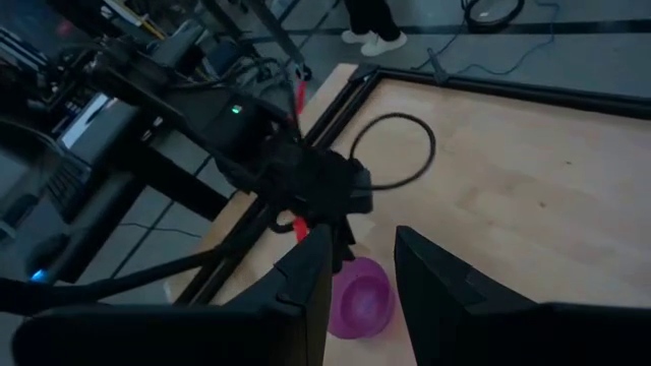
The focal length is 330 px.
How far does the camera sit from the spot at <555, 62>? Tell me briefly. The distance between the lens and the spot at <555, 62> is 137.0 centimetres.
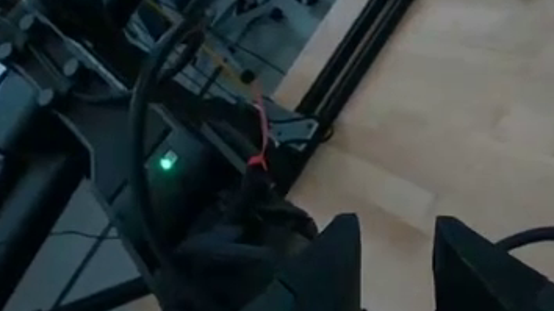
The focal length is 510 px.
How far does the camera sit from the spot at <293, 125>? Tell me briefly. The distance between the lens and the spot at <293, 125> is 75.5 centimetres.
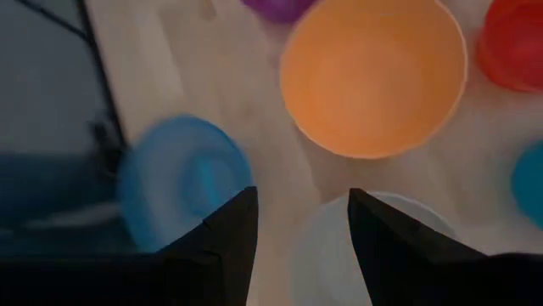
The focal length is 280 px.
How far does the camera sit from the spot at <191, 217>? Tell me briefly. The distance between the lens and the spot at <191, 217> is 35.4 centimetres.
